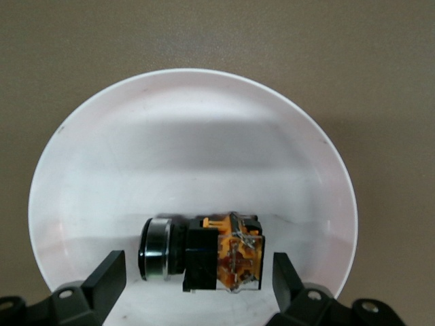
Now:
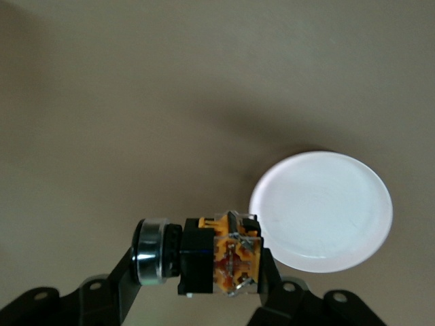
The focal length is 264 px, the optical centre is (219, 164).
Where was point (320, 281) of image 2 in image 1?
out of view
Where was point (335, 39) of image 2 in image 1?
out of view
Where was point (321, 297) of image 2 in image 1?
on the gripper
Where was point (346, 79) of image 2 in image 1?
out of view
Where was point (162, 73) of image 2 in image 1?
out of view
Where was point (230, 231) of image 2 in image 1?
moved
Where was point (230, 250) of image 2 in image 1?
moved
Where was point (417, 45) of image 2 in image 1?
out of view
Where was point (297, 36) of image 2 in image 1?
out of view
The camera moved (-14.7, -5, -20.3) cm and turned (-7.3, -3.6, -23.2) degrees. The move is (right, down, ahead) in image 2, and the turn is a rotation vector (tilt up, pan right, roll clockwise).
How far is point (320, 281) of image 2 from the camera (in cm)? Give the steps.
In image 1: out of view, so can't triangulate
Estimated depth ≈ 41.0 cm
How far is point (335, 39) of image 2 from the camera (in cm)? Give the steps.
In image 1: out of view, so can't triangulate
Estimated depth ≈ 30.6 cm
